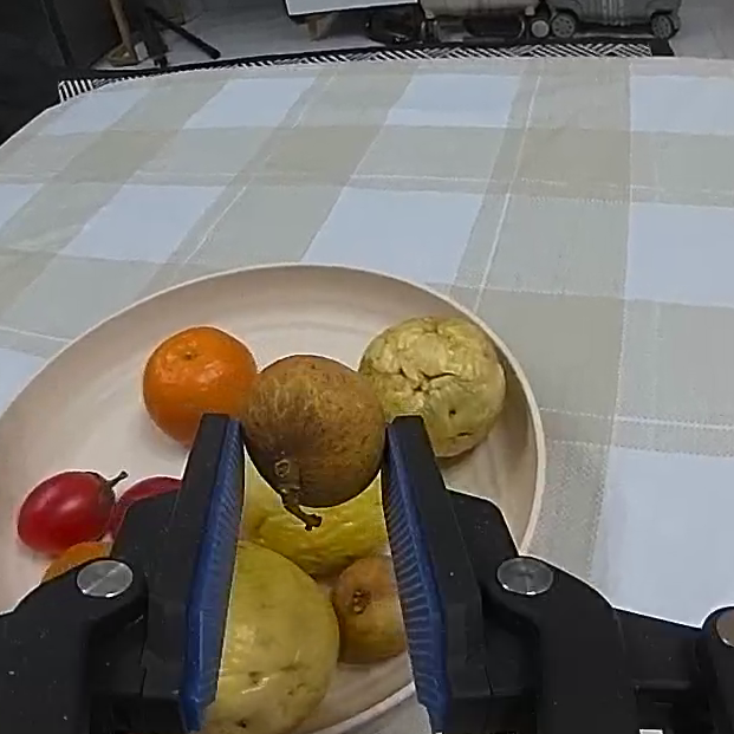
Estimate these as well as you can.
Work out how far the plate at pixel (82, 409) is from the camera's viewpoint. 0.29 metres.
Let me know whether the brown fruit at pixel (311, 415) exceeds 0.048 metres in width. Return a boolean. False
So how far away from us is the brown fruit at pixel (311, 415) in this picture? 0.12 metres.
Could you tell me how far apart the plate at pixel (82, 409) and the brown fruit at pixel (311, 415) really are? 0.20 metres.
